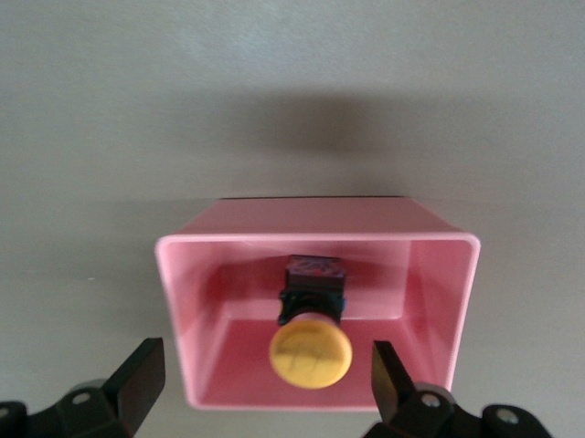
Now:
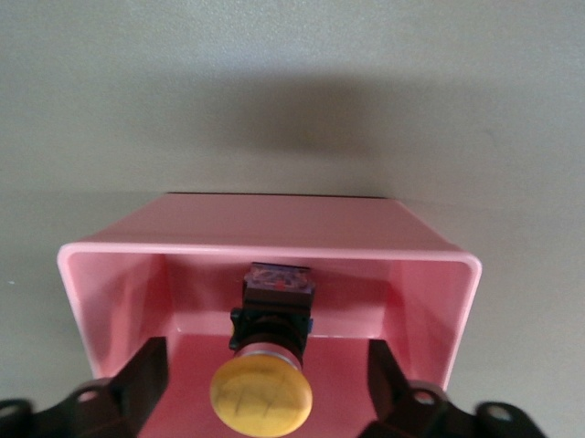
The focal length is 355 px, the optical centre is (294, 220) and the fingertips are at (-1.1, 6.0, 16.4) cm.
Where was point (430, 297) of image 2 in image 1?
[441, 274]
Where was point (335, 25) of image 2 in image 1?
[355, 59]
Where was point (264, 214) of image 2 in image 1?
[304, 212]
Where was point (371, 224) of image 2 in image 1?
[391, 216]
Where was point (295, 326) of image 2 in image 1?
[332, 302]
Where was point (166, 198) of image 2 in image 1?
[222, 202]
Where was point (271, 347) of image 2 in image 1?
[315, 315]
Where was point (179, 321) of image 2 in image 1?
[229, 309]
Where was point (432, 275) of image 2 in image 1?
[442, 255]
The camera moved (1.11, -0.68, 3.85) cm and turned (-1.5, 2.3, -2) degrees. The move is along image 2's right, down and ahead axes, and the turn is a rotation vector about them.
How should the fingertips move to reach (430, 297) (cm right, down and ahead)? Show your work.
Same point in image 1: (441, 274)
Lens distortion: small
With the camera's turn undone = (441, 274) rotated by (1.5, -2.3, 2) degrees = (422, 269)
Shift in y = 269 - 297 = -28 px
Pixels from centre = 269 - 220 = 49 px
Depth = (focal length × move down - pixels from centre × move ahead) / shift = (355 × (-0.68) - 49 × 3.85) / (-28) = (-241.4 - 188.65) / (-28) = -430.05 / (-28) = 15.4 cm
Right of the camera = (x - centre x) × depth / focal length = (430 - 294) × 15.4 / 355 = 5.9 cm
Down from the camera = (y - centre y) × depth / focal length = (297 - 220) × 15.4 / 355 = 3.3 cm
From the fingertips = (right, down, depth) - fingertips = (5.9, 3.3, 15.4) - (-1.1, 6.0, 16.4) = (7.0, -2.7, -1.0) cm
Between the fingers? no
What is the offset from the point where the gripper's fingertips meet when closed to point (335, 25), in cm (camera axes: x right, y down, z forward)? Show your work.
Same point in image 1: (355, 59)
Lens distortion: small
With the camera's turn undone = (355, 59) rotated by (1.5, -2.3, 2) degrees = (347, 51)
Shift in y = 51 - 25 = 26 px
Pixels from centre = 51 - 220 = -169 px
Depth = (focal length × move down - pixels from centre × move ahead) / shift = (355 × (-0.68) - (-169) × 3.85) / 26 = (-241.4 - (-650.65)) / 26 = 409.25 / 26 = 15.7 cm
Right of the camera = (x - centre x) × depth / focal length = (335 - 294) × 15.7 / 355 = 1.8 cm
Down from the camera = (y - centre y) × depth / focal length = (25 - 220) × 15.7 / 355 = -8.6 cm
From the fingertips = (right, down, depth) - fingertips = (1.8, -8.6, 15.7) - (-1.1, 6.0, 16.4) = (2.9, -14.6, -0.7) cm
Between the fingers? no
